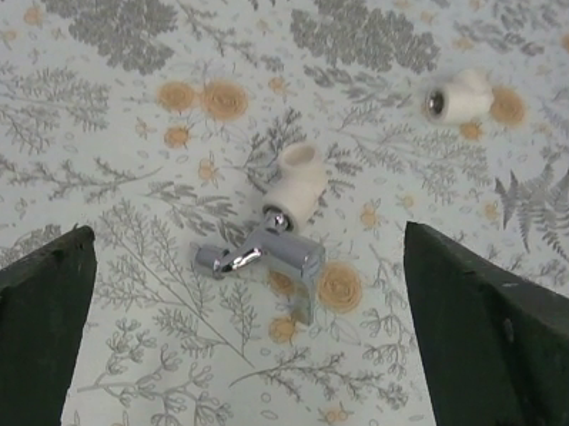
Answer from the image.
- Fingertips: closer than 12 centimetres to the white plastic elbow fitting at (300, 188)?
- no
